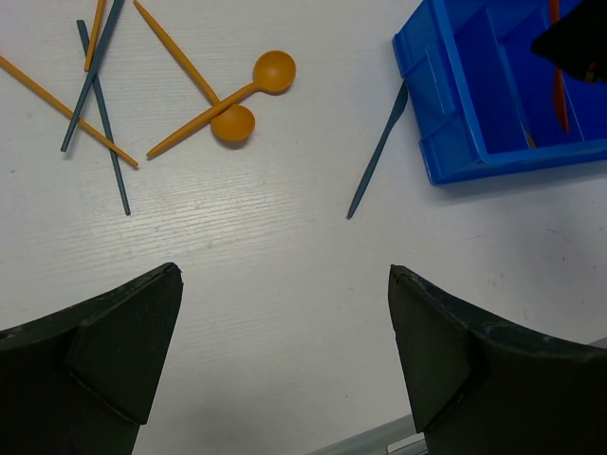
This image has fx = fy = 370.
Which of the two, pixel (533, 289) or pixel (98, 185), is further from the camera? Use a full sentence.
Of pixel (533, 289) and pixel (98, 185), the more distant from the viewpoint is pixel (533, 289).

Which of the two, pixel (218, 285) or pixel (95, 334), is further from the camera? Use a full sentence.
Of pixel (218, 285) and pixel (95, 334), the more distant from the viewpoint is pixel (218, 285).

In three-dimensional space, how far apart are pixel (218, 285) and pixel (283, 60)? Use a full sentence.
Pixel (218, 285) and pixel (283, 60) sit about 237 mm from each other.

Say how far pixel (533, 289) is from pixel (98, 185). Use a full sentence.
A straight line from pixel (533, 289) to pixel (98, 185) would be 481 mm long.

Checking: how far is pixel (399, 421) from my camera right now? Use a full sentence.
The distance from the camera to pixel (399, 421) is 363 mm.

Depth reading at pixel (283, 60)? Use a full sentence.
From the lens, pixel (283, 60) is about 382 mm away.

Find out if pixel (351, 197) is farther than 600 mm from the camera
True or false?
False

